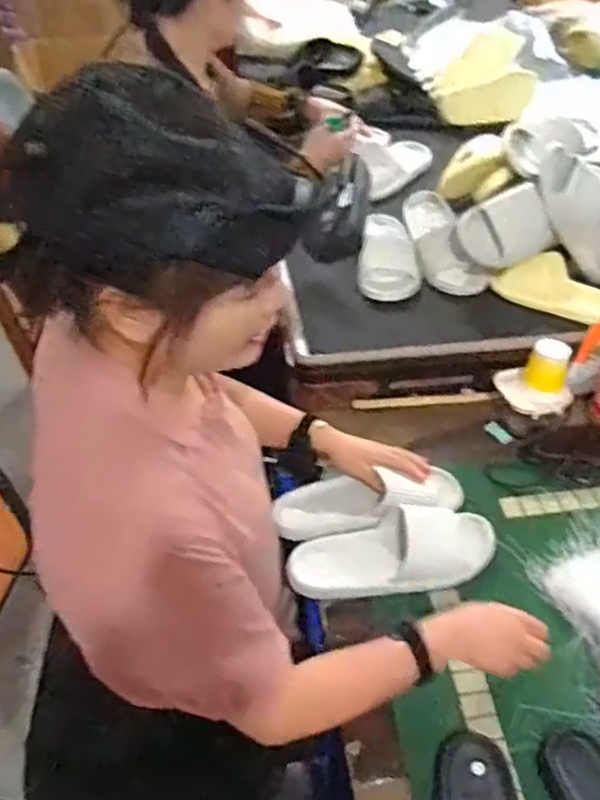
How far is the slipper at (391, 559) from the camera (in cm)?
98.8
